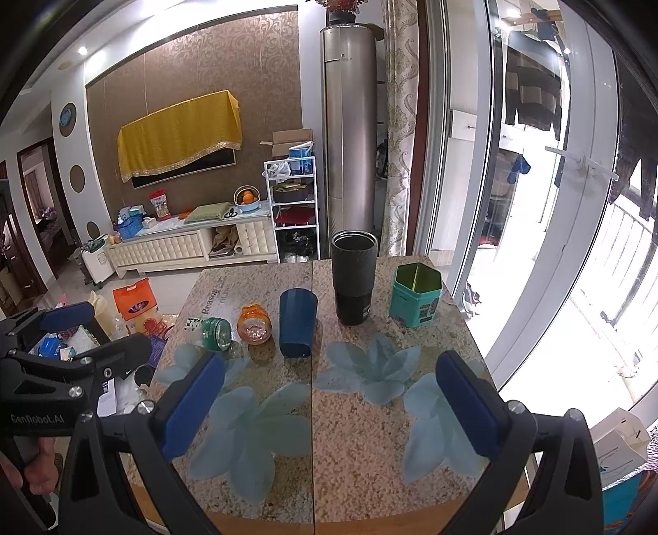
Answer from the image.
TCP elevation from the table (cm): 27
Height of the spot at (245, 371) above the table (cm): 0
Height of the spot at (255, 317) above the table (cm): 6
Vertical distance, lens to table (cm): 38
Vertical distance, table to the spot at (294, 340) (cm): 5
